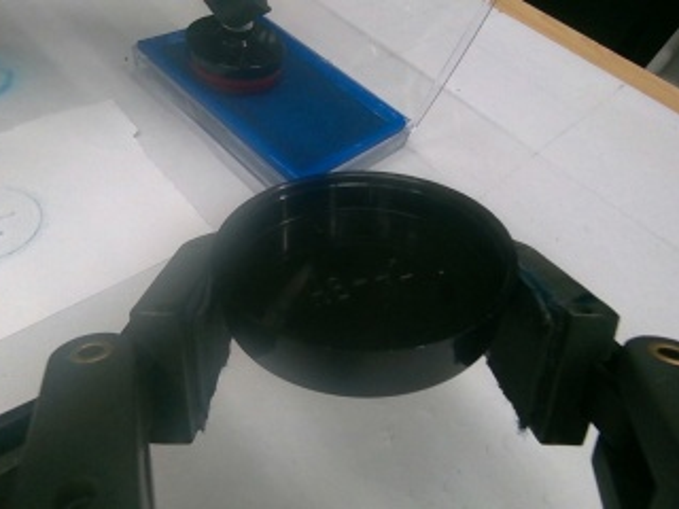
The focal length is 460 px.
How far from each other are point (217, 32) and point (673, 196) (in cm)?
28.2

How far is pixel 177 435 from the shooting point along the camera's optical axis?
0.235 ft

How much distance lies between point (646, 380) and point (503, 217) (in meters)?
0.191

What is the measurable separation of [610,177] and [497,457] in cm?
20.1

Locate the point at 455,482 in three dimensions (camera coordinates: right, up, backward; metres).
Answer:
(0.039, -0.077, -0.158)

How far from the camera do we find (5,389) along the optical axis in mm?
144

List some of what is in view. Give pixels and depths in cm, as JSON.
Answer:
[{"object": "round black cap", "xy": [366, 281], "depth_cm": 10.2}, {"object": "stamp", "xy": [232, 49], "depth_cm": 23.0}]

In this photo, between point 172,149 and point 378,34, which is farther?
point 378,34

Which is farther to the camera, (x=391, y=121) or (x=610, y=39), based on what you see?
(x=610, y=39)

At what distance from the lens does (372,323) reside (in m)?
0.092

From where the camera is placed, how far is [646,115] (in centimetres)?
34.3

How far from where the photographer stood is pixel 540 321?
0.255ft

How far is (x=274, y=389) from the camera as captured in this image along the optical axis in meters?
0.164

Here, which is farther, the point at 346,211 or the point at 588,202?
the point at 588,202

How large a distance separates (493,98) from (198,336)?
0.971ft

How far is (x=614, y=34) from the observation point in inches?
57.02

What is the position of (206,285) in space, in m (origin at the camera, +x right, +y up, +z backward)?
(-0.023, -0.005, -0.080)

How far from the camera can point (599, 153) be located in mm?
300
